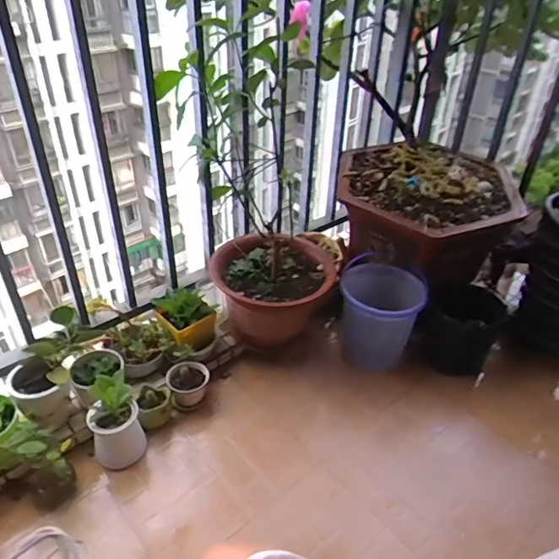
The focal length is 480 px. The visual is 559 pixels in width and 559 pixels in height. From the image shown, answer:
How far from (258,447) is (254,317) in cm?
30.0

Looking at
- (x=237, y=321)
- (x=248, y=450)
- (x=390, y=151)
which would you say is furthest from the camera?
(x=390, y=151)

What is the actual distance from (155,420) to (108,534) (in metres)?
0.238

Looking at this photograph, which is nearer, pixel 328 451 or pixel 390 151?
pixel 328 451

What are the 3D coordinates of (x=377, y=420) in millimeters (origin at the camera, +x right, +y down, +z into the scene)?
(239, 344, 1165)

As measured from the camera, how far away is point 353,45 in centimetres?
120.0

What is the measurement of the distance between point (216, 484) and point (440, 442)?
49.5 centimetres

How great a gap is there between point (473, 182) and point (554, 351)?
569 millimetres

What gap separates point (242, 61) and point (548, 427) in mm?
1138

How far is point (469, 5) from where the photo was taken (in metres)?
1.289

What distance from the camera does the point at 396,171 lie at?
127.9cm

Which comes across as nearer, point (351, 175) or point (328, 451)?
point (328, 451)

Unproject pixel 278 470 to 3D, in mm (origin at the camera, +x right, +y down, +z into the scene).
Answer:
(-3, 413, 1035)

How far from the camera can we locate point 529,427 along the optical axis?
47.46 inches

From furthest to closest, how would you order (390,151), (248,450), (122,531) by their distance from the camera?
(390,151) → (248,450) → (122,531)

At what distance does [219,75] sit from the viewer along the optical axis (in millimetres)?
1068

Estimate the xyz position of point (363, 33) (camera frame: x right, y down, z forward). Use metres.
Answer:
(0.207, -0.607, 1.182)

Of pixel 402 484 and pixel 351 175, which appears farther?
pixel 351 175

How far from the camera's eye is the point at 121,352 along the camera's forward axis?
1.166 meters

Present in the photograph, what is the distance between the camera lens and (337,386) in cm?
122.4

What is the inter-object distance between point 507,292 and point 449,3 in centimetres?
83.2

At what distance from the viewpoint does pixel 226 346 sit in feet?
4.178

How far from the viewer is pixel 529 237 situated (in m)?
1.225
